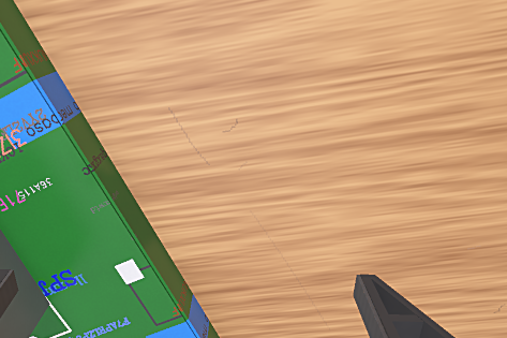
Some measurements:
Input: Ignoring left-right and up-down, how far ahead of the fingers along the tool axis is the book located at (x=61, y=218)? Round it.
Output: 4 cm in the pointing direction.
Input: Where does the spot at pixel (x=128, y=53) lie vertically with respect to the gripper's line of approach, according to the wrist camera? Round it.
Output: Offset is 5 cm up.
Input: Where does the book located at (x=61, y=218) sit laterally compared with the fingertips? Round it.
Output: Close to 5 cm left.
